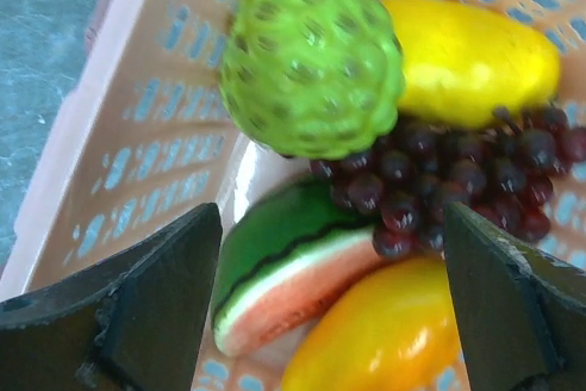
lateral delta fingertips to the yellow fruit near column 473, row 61 Right by 7cm
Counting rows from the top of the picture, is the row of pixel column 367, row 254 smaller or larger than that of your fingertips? Larger
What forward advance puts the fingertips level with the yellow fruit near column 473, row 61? 9cm
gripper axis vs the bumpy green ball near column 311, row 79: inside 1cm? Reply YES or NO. NO
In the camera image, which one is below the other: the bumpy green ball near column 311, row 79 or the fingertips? The fingertips
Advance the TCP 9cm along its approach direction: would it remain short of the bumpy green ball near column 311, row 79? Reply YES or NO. NO
